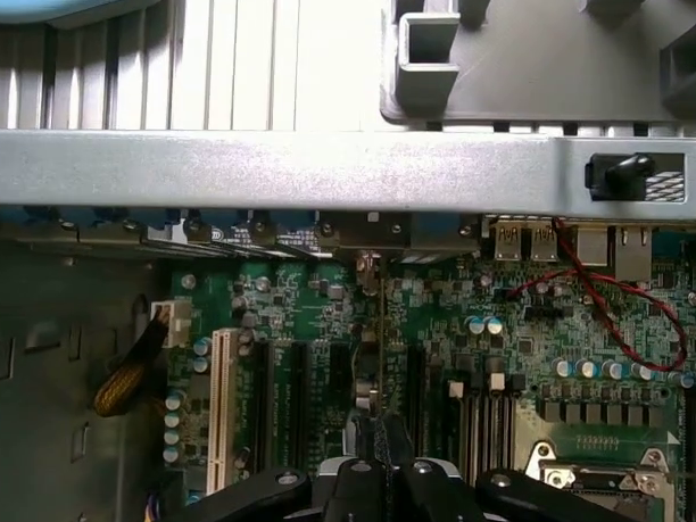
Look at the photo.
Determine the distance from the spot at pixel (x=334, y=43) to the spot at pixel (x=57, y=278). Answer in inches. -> 7.9 in.
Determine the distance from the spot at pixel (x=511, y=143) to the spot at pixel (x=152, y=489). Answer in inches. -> 9.2 in.
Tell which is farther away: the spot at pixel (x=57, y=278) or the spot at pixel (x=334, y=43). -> The spot at pixel (x=334, y=43).
